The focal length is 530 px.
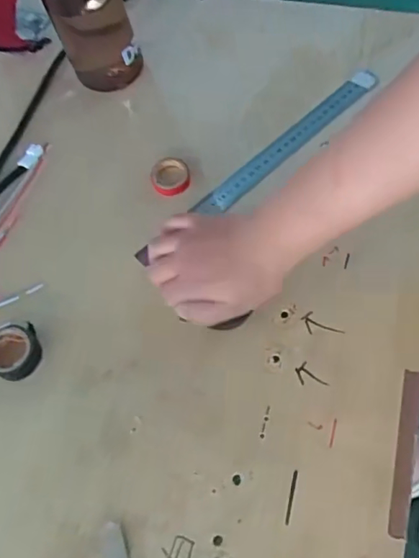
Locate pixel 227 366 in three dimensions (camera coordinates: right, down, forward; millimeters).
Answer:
(16, 71, 438)

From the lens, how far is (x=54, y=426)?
0.438m

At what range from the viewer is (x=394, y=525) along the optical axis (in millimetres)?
366

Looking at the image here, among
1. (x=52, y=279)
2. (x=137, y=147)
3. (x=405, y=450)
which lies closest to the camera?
(x=405, y=450)

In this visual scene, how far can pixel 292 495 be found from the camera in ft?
1.273

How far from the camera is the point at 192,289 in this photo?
41.8cm

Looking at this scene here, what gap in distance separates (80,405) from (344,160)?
0.283 metres

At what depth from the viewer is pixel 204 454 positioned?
0.413 m

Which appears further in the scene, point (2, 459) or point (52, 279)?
point (52, 279)

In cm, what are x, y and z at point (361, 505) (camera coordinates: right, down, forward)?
(10.9, 16.1, 37.6)

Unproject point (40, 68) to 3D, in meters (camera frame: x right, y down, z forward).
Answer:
(-0.199, -0.252, 0.635)

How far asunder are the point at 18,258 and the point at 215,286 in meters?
0.218

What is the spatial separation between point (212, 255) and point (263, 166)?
0.154 meters

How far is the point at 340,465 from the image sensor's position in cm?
39.0

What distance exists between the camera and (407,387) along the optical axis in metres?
0.405

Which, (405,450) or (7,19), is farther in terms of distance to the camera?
(7,19)

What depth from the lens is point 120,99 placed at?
1.946ft

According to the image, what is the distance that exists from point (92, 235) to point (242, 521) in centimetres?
29.8

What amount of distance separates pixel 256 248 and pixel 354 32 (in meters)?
0.354

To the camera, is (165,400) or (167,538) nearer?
(167,538)

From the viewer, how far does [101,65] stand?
0.575 meters

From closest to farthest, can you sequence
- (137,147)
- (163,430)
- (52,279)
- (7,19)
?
1. (163,430)
2. (52,279)
3. (137,147)
4. (7,19)

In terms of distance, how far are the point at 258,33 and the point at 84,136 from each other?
233mm
